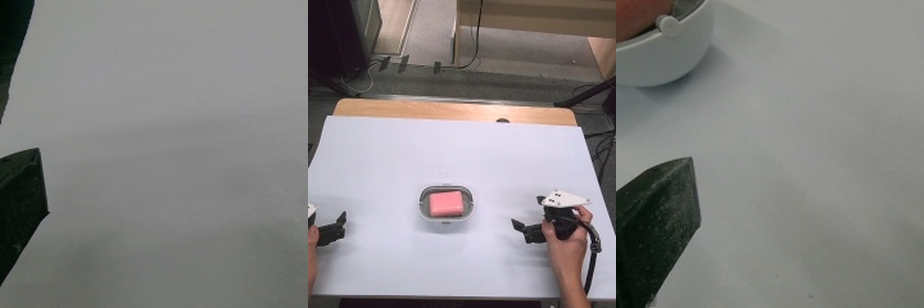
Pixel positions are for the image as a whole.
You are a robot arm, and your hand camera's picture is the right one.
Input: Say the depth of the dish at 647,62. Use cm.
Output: 16.6 cm
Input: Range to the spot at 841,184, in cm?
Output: 13.6 cm
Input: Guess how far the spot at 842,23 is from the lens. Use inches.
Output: 8.2 in
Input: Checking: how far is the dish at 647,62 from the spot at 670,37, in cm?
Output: 1.8 cm
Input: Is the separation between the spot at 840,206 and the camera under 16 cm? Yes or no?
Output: yes
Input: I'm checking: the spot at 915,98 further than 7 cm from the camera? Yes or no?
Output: yes
